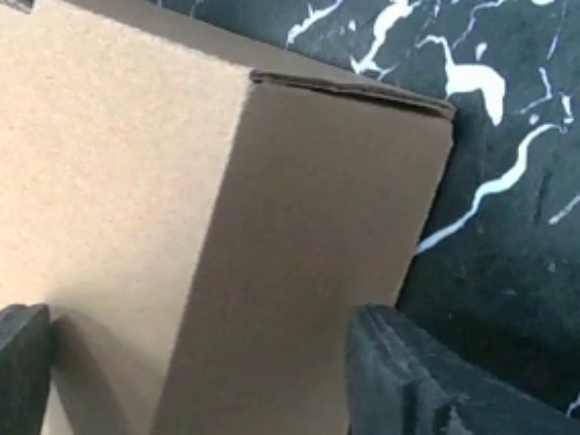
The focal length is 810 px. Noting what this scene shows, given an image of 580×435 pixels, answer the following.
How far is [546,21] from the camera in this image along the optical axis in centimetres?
15.4

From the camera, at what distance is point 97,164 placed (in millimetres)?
140

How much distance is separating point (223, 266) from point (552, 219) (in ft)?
0.212

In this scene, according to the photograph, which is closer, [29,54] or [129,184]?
[129,184]

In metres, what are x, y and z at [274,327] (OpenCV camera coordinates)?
(-0.003, 0.020, 0.143)

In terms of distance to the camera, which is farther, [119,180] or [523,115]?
[523,115]

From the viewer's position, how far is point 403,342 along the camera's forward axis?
0.395 ft

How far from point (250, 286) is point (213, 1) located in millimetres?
104

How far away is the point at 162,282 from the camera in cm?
12.9

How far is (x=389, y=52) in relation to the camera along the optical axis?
17.6 cm

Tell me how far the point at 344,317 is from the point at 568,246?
0.043 meters

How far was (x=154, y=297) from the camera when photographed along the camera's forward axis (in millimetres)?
130

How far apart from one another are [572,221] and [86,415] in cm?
9.5

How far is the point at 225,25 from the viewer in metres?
0.208

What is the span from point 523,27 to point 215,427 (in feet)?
0.310

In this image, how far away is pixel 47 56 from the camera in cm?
15.0

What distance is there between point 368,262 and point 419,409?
54 millimetres

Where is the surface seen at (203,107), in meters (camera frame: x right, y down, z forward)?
(-0.013, -0.017, 0.122)

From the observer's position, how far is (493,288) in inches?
6.29

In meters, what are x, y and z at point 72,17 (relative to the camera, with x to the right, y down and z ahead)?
(-0.040, -0.036, 0.144)
